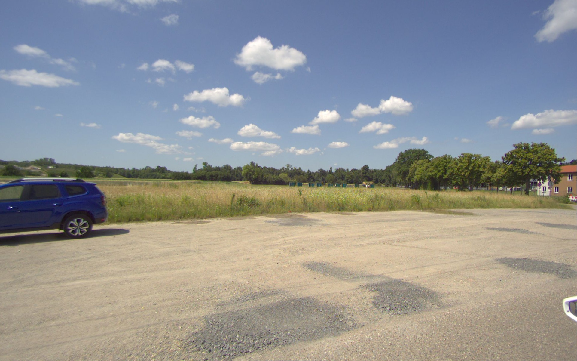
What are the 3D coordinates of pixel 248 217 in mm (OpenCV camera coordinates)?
(-1977, 1561, 13874)

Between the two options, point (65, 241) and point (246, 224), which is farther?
point (246, 224)

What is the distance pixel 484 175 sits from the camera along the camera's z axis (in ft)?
210

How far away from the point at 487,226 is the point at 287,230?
818 centimetres

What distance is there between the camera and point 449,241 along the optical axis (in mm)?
8733

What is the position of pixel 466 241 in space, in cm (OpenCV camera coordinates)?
(515, 164, 869)

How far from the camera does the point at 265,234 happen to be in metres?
9.63

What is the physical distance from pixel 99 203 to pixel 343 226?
27.2 ft

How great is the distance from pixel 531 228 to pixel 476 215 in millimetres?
5579

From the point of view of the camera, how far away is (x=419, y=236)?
9.45 m

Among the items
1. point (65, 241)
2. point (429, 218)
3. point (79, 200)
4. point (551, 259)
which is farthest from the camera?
point (429, 218)

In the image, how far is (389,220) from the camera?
13588 mm

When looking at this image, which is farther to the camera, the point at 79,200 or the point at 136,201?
the point at 136,201

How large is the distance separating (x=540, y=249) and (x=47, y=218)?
13112 mm

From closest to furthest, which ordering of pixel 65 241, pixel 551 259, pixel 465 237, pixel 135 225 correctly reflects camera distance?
pixel 551 259
pixel 65 241
pixel 465 237
pixel 135 225

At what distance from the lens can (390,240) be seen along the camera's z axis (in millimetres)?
8603

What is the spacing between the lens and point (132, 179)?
2760 inches

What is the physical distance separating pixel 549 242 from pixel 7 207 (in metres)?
15.0

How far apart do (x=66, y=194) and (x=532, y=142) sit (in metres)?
64.9

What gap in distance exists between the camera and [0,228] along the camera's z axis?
24.7 feet

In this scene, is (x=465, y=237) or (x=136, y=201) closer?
(x=465, y=237)

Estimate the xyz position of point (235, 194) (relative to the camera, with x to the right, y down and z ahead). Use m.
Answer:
(-3.45, 0.70, 18.49)

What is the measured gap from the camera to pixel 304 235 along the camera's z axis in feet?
30.6
